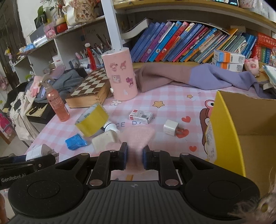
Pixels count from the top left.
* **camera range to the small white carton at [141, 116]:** 328 mm.
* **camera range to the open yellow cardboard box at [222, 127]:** 159 mm.
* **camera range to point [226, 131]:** 144 mm.
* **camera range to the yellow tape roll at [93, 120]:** 286 mm.
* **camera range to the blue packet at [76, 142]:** 291 mm.
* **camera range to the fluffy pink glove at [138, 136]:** 133 mm.
